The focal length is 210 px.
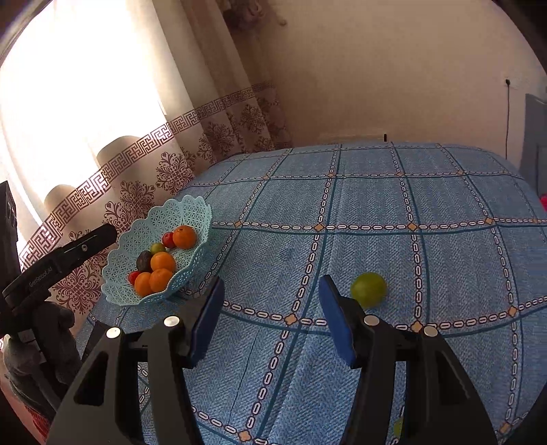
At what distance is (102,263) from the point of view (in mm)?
404

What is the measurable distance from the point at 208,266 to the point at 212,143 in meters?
0.56

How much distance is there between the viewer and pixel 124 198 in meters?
0.46

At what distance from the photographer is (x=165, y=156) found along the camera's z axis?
1.641ft

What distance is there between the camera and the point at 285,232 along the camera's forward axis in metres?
0.29

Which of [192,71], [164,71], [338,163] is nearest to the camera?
[338,163]

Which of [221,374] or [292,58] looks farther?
[292,58]

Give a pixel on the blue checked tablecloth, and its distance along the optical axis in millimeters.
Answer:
(427, 192), 258 millimeters

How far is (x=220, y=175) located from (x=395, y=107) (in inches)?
40.91

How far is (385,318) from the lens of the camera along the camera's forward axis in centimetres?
16.6

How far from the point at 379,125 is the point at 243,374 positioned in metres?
1.27

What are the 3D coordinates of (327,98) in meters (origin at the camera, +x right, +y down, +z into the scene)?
(0.314, -0.720, 1.003)

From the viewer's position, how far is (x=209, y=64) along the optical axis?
1.977ft

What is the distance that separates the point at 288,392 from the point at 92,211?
49.0 cm

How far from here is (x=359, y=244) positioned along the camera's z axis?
24.2 cm

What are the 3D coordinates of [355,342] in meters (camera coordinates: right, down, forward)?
(0.032, 0.044, 0.067)

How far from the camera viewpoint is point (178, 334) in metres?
0.07

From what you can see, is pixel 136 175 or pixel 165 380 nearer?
pixel 165 380
